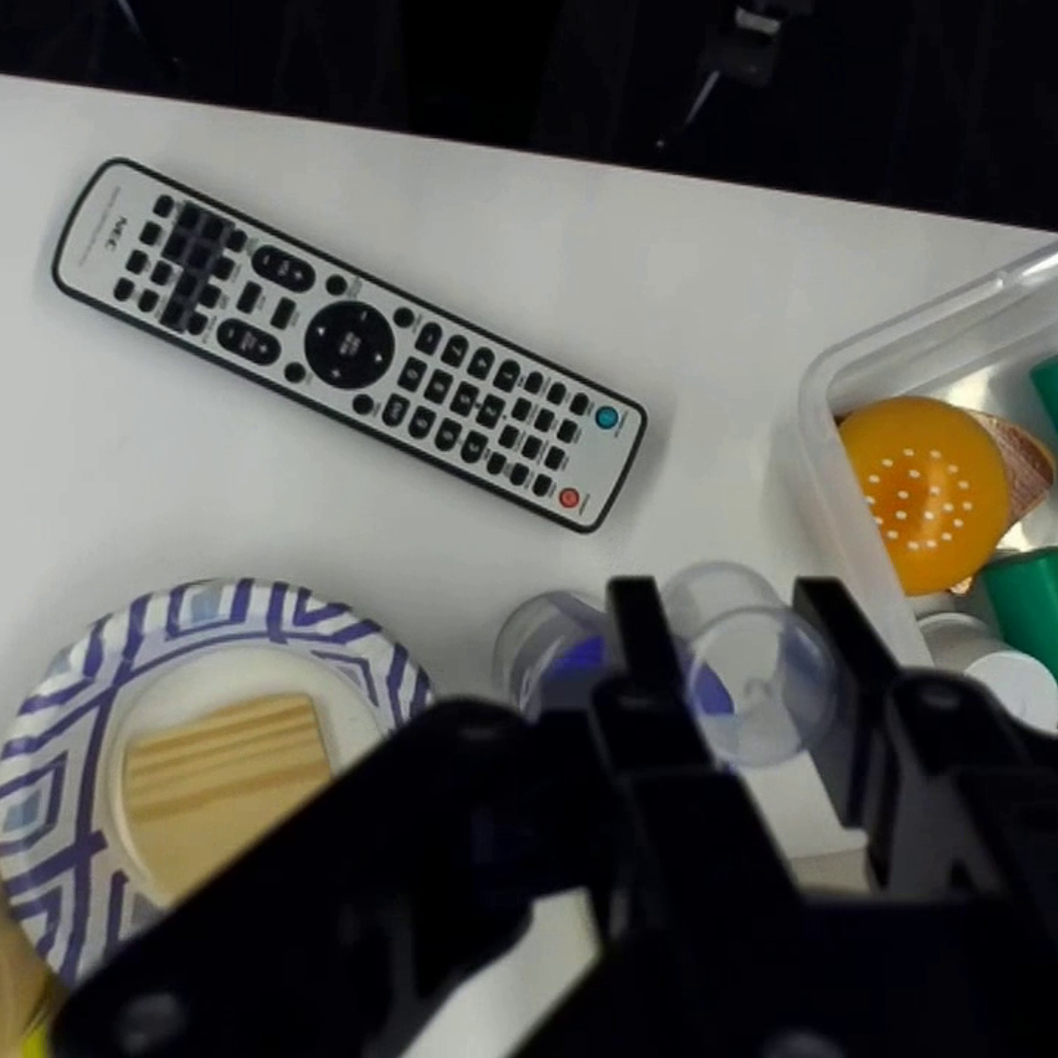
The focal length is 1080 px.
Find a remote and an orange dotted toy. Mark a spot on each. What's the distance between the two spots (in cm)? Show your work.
Remote: at (174, 262), depth ≈ 36.6 cm
Orange dotted toy: at (919, 445), depth ≈ 37.7 cm
Offset in the image plane ≈ 26.4 cm
Depth offset = 37.7 − 36.6 = 1.1 cm
Distance = √(offset in the image plane² + depth offset²) = √(26.4² + 1.1²) = 26.4 cm
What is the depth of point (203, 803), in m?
0.374
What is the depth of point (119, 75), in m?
1.188
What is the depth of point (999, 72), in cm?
127.7
